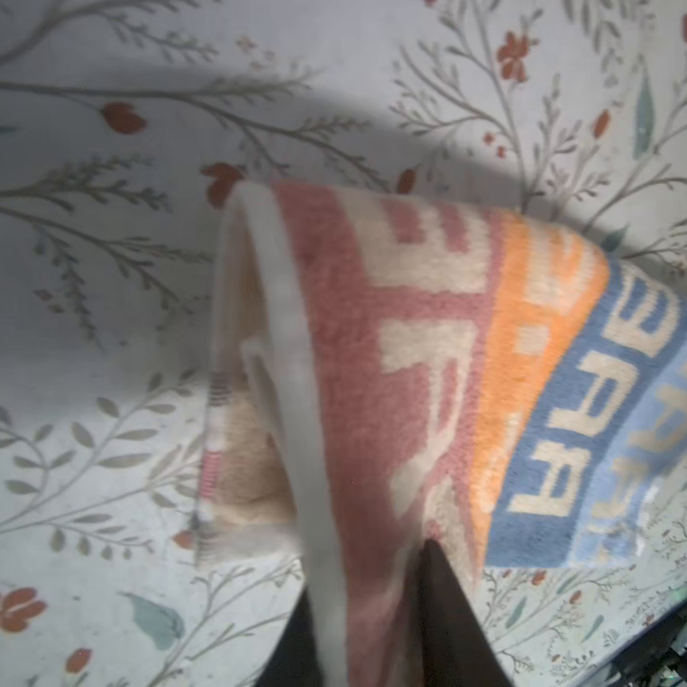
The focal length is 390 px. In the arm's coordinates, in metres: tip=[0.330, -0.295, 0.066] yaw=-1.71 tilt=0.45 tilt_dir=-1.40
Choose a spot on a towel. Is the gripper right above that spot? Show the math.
Towel: at (469, 387)
Spot straight below the gripper: (316, 451)
Gap right in the image ≈ 0.041 m
Gap up in the image ≈ 0.028 m
Image right, in the arm's axes = (cos(yaw), sin(yaw)) = (cos(-1.71), sin(-1.71)) = (-0.139, -0.990)
Image up, in the arm's axes = (-sin(yaw), cos(yaw)) = (0.990, -0.139)
Move = gap right × image right + gap up × image up = 0.041 × (-0.139, -0.990) + 0.028 × (0.990, -0.139) = (0.022, -0.044) m
Target = tip + move = (0.330, -0.295) + (0.022, -0.044) = (0.352, -0.339) m
Distance to move = √(0.022² + (-0.044)²) = 0.049 m
Lined up (within 0.02 m)? 0.049 ≥ 0.02, so no
